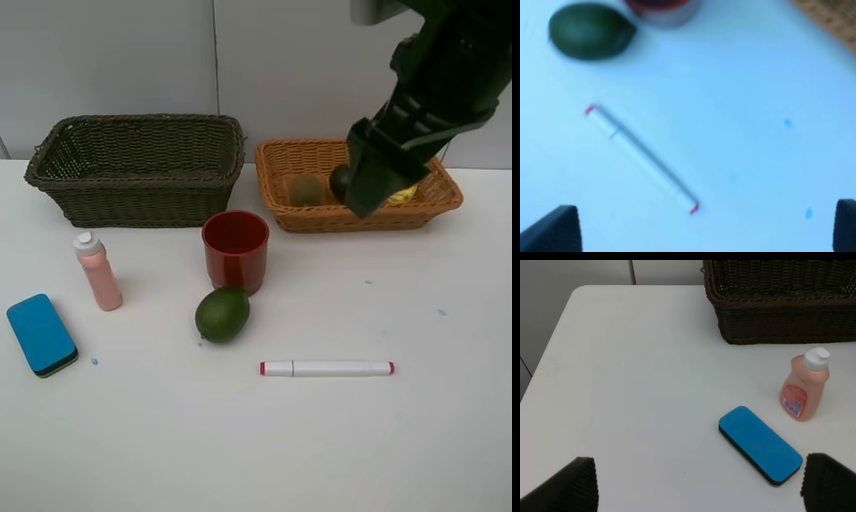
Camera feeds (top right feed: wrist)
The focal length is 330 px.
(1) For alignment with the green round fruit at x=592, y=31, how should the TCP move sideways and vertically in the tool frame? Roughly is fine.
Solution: Left: 4 in, then up: 2 in
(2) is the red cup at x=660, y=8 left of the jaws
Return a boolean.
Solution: True
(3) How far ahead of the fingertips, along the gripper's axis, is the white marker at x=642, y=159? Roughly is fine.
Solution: 8 in
